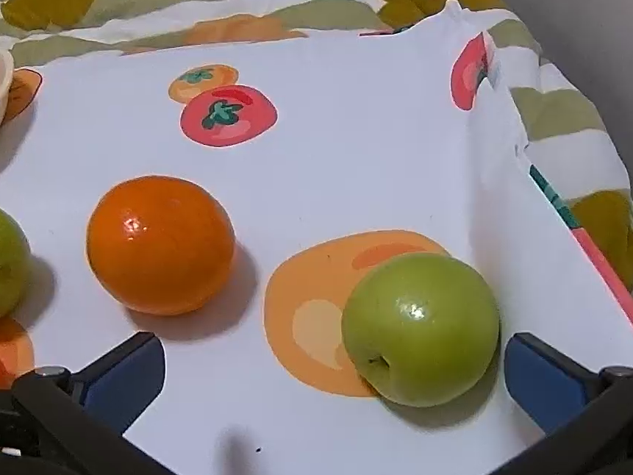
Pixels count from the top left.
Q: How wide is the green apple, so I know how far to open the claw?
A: 5.4 centimeters
